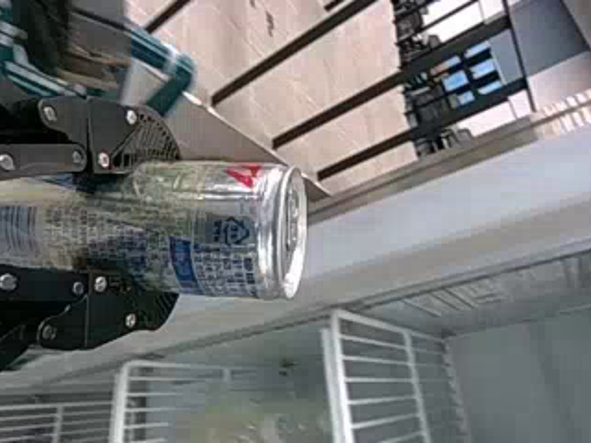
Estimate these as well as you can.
extra depth of pixel column 303, row 154 over pixel column 348, row 307 (inches):
48
depth to pixel column 290, row 318 (inches):
15
camera range to pixel column 217, row 41 (inches):
54
measured depth of pixel column 468, row 189 (inches):
9
spatial distance pixel column 290, row 318 to pixel column 303, row 154 (inches):
49
pixel column 263, row 176 depth estimate (inches):
6
